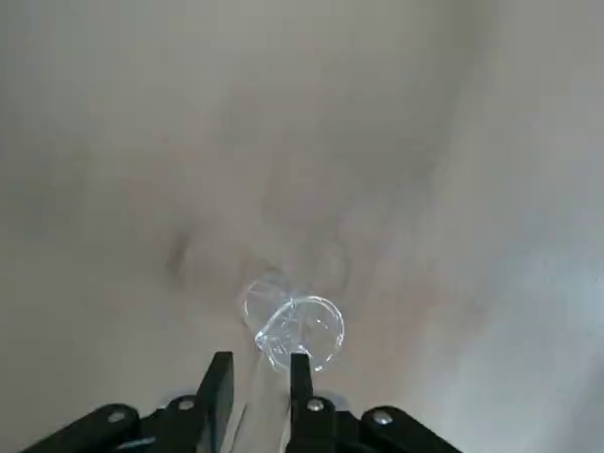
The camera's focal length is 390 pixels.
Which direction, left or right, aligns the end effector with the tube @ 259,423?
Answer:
Hmm, left.
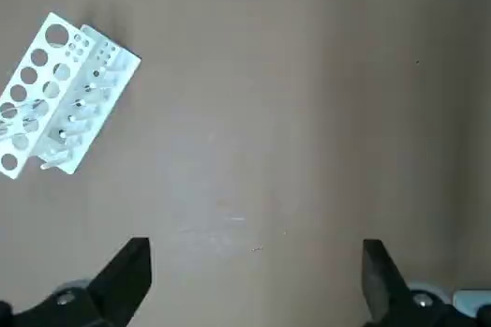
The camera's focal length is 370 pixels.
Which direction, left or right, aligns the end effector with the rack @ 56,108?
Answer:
Hmm, left.
